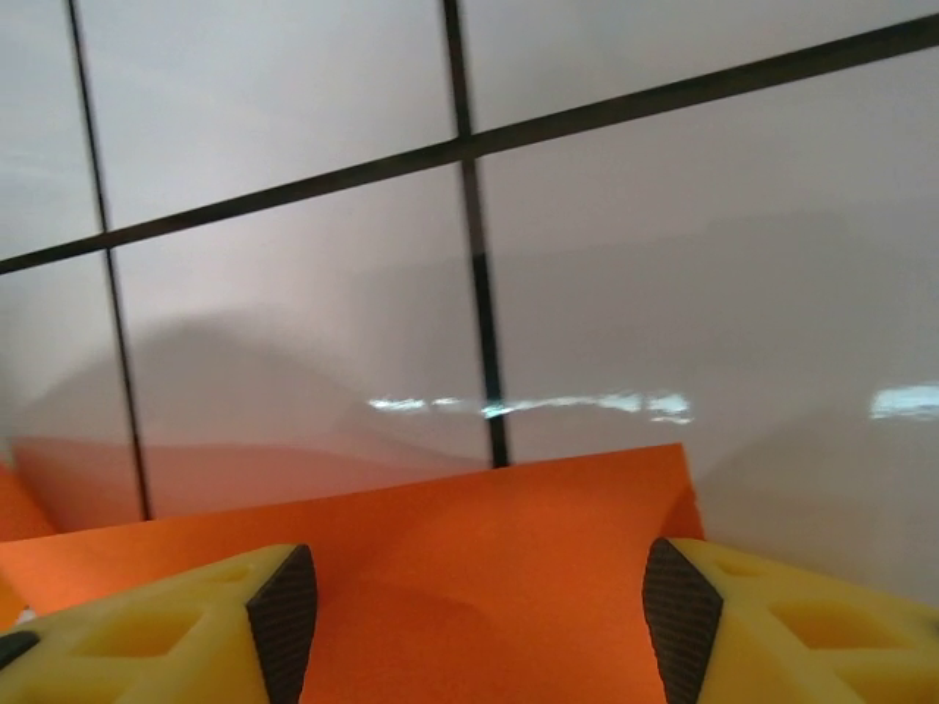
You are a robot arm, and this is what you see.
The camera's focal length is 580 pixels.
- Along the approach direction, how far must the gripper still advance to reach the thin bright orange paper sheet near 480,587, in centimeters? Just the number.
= 0.9
